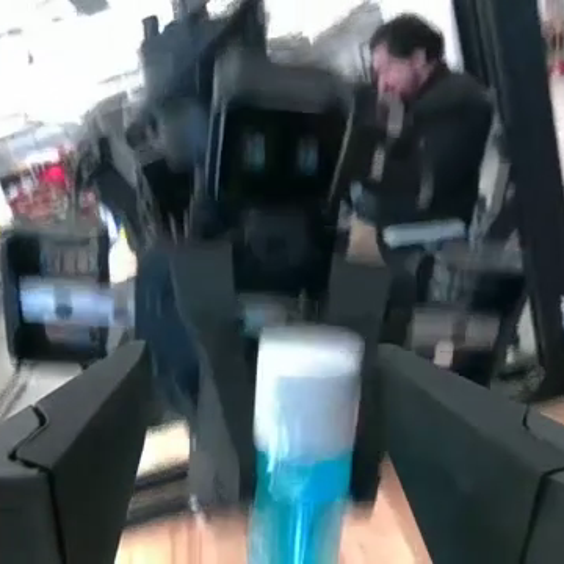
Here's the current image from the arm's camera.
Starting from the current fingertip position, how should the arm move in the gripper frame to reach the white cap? Travel 9 millimetres to the right, 5 millimetres up and 2 millimetres back.
